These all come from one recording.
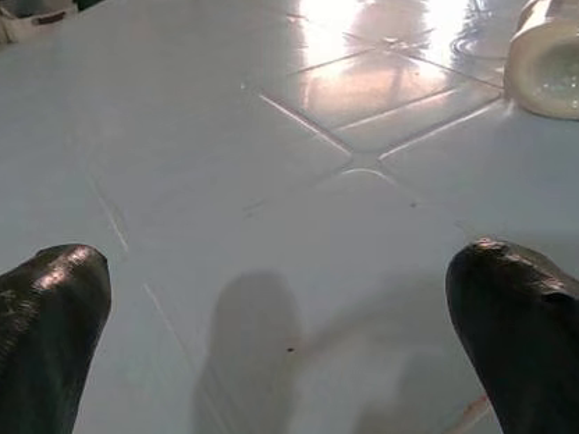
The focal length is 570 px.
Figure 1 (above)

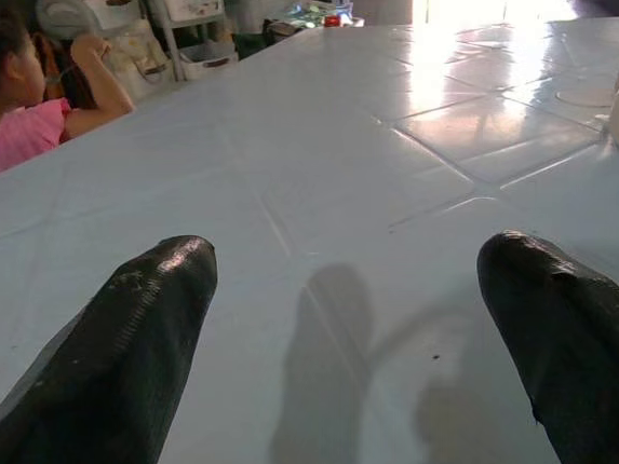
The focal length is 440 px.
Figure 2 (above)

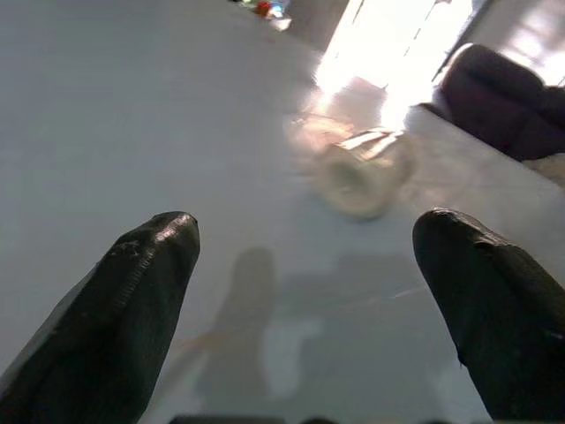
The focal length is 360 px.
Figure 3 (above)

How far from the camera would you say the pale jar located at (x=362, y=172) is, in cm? 25.0
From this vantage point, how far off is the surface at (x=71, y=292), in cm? 6.4
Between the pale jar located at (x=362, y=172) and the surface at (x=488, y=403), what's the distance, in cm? 19.0
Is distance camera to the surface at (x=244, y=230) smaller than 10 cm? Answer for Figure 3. no
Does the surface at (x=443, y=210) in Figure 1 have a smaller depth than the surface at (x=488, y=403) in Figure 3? no
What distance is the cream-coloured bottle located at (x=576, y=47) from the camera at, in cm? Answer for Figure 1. 27.2
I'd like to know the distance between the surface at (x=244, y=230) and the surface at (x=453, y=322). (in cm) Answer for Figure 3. 15.7
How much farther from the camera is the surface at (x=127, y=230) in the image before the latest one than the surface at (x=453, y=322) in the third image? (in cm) 15.5
